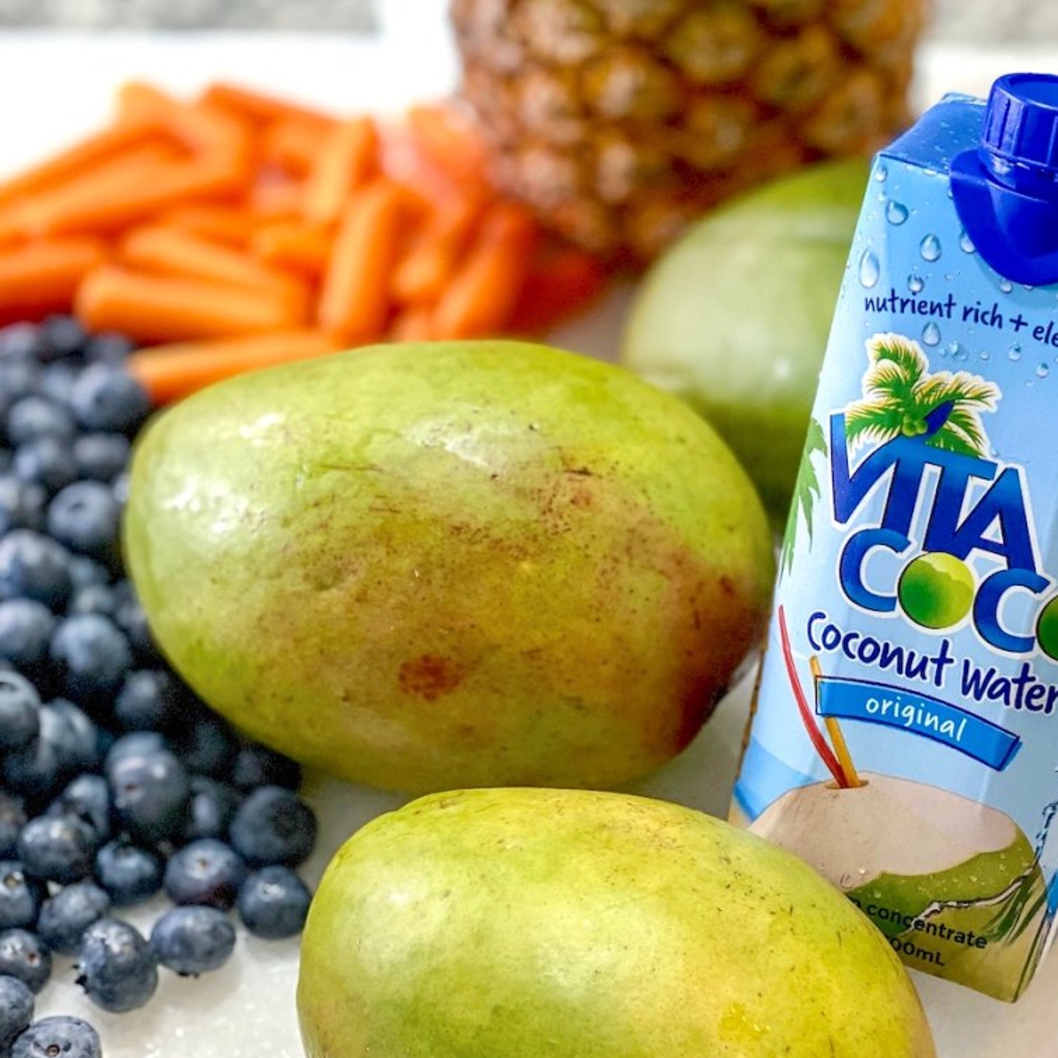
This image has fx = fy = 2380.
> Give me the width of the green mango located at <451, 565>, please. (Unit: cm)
I'd put it at 9 cm.
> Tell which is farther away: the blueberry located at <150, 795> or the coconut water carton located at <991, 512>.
Probably the blueberry.
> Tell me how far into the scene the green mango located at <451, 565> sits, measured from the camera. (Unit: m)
Close to 0.45 m.
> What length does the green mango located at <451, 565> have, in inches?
My estimate is 5 in.
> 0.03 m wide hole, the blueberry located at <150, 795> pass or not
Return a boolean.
true
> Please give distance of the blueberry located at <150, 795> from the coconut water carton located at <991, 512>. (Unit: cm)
Best guess: 18 cm.
